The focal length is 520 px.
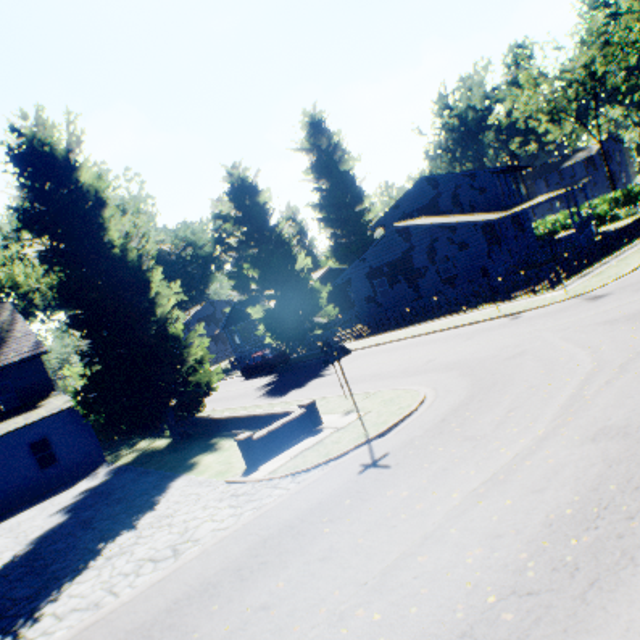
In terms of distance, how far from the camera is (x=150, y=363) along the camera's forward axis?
883 inches

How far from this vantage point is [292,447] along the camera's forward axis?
15032 mm

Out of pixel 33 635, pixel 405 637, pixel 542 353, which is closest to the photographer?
pixel 405 637

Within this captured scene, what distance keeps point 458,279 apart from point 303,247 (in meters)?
40.7

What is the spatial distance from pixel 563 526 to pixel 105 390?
20368mm

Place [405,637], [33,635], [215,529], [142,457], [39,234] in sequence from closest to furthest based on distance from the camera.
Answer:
[405,637]
[33,635]
[215,529]
[39,234]
[142,457]

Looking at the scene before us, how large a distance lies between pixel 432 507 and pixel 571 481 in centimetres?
213

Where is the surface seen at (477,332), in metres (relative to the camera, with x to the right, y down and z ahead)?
(6.74, 0.69, 22.65)

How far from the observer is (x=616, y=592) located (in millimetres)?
5237

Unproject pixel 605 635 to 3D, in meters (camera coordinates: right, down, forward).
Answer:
(2.70, 3.01, 4.73)

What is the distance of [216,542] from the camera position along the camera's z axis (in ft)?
33.3

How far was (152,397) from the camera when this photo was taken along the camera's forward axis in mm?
21753

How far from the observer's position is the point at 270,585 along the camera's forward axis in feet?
25.3

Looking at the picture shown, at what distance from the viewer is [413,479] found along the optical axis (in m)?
9.81

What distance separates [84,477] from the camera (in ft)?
78.2

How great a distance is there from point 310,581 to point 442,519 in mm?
2272

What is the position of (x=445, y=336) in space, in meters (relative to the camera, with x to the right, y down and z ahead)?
(5.93, 0.91, 24.99)

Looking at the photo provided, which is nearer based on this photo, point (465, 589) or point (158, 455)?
point (465, 589)

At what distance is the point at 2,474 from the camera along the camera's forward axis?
76.3ft

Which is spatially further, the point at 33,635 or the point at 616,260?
the point at 616,260

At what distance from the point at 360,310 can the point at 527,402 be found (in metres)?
29.4

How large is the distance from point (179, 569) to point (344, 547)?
361 centimetres
